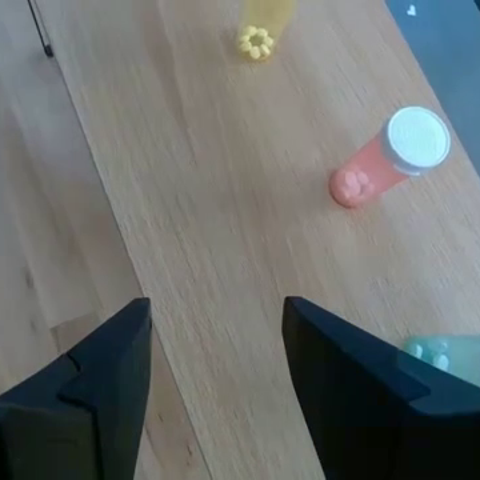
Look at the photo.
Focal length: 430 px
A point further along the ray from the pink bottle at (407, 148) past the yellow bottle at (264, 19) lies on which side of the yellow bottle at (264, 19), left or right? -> left
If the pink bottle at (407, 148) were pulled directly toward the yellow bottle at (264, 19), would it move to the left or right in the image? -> left
